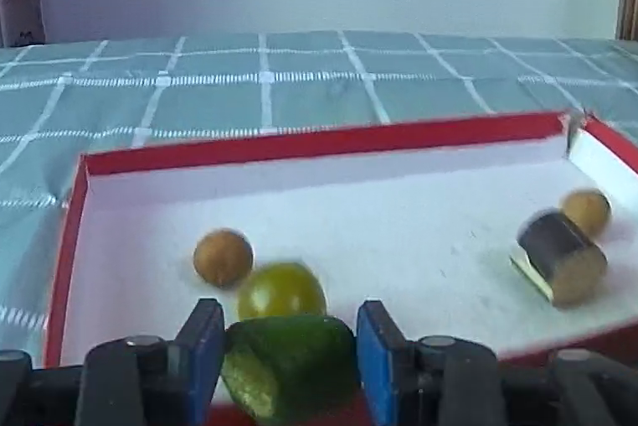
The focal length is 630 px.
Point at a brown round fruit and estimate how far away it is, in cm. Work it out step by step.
Pixel: (224, 257)
Opposite edges: (202, 279), (244, 237)
Apparent size = √((244 - 202)² + (279 - 237)²) = 59 px
Actual size ≈ 2.6 cm
Distance = focal length × actual size / apparent size = 630 × 2.6 / 59 = 27.8 cm
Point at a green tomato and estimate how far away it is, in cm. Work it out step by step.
Pixel: (280, 288)
Opposite edges: (239, 292), (321, 287)
Apparent size = √((321 - 239)² + (292 - 287)²) = 82 px
Actual size ≈ 3.1 cm
Distance = focal length × actual size / apparent size = 630 × 3.1 / 82 = 23.8 cm
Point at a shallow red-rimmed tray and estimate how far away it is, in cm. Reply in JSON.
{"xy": [410, 215], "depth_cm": 33.6}
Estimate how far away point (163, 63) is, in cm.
60.1
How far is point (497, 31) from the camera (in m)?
1.158
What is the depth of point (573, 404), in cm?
7.7
